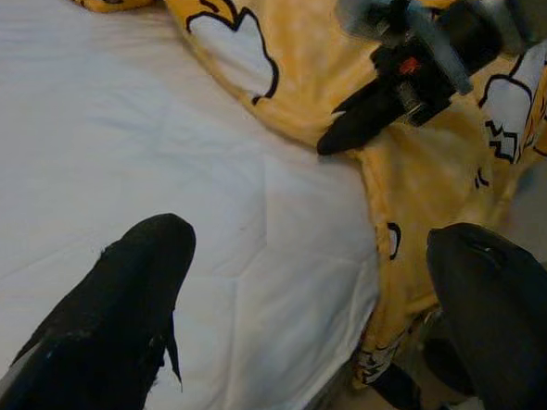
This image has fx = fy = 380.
Input: So how far away from us is the spot at 375,131 in this picture (centimeters)?
Output: 29.4cm
Input: The spot at 37,309 is how far from the spot at 74,110 (centimeters)?
Output: 19.3cm
Input: Work out how far the spot at 326,241 is from the camera's viewpoint. (Unit: centimeters)
Output: 28.5cm
Input: Based on this photo, what's the distance between the spot at 326,241 and the spot at 291,125 (centimeters)?
Output: 10.3cm
Input: Does the spot at 210,243 lie farther from the camera than the spot at 291,125?
Output: no
Input: How distant is the spot at 141,157 from the spot at 375,131 (centimeters)?
Output: 19.0cm
